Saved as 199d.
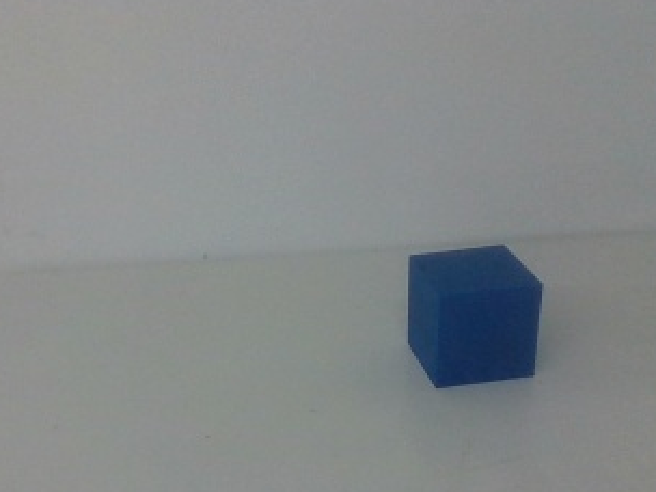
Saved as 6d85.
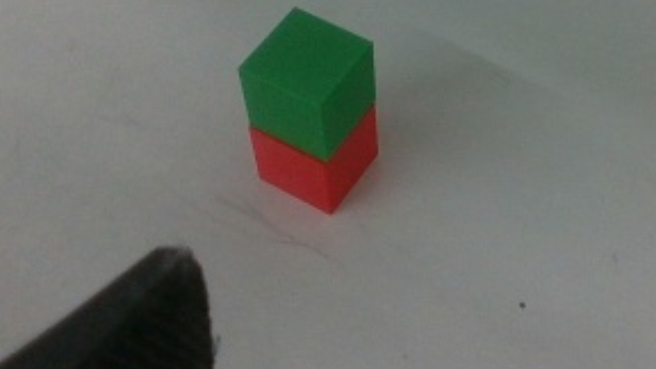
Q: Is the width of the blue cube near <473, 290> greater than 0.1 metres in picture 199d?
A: no
